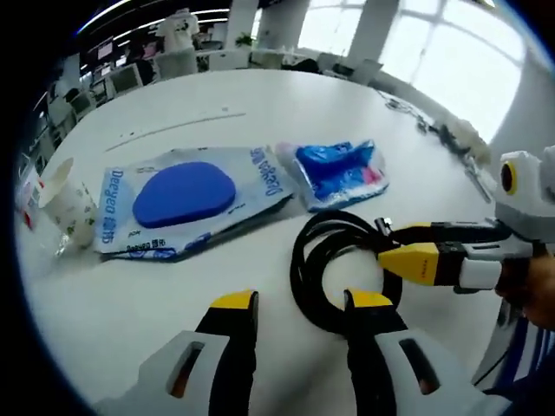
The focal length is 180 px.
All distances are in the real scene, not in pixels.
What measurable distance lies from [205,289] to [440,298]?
0.807ft

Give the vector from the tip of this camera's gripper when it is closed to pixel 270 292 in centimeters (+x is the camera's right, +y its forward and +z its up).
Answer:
(-1.7, 0.7, -1.0)

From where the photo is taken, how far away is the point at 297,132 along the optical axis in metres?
0.289

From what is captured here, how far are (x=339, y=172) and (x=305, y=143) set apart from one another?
0.286ft

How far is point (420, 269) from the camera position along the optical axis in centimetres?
9.6

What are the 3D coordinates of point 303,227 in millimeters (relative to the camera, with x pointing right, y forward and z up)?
(7, 164, -12)

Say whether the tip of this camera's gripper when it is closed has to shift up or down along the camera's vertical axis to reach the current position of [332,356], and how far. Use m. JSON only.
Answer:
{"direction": "down", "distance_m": 0.058}

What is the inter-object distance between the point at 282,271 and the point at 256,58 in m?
3.953

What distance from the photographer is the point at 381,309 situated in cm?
7.9

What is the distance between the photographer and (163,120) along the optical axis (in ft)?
0.853

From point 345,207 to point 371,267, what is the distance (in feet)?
0.241

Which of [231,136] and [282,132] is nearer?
[231,136]

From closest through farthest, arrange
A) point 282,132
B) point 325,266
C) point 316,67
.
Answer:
point 325,266
point 282,132
point 316,67

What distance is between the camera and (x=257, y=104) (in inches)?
13.56

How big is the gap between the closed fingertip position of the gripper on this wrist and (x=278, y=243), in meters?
0.044

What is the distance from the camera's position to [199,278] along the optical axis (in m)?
0.124

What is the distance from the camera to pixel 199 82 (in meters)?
0.438

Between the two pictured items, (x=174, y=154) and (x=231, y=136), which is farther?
(x=231, y=136)

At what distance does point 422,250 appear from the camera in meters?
0.099

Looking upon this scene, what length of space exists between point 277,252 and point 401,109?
97.2 centimetres

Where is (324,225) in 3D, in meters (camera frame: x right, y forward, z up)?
(0.027, 0.176, -0.012)

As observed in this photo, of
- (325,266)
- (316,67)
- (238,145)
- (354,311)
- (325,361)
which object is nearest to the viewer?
(354,311)

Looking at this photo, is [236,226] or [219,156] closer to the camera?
[236,226]

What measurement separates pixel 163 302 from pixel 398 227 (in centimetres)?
25.5

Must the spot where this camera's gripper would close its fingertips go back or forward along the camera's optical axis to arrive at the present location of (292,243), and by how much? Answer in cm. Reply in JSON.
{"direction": "forward", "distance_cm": 3.7}

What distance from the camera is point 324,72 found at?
1.726m

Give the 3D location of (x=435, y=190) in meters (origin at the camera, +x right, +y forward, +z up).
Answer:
(0.280, 0.290, 0.047)
